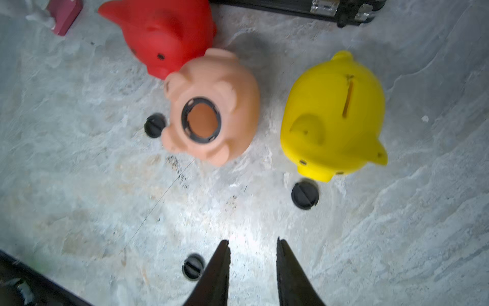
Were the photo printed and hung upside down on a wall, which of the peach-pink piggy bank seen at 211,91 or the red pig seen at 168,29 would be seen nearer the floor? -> the red pig
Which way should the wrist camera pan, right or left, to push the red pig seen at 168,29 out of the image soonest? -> right
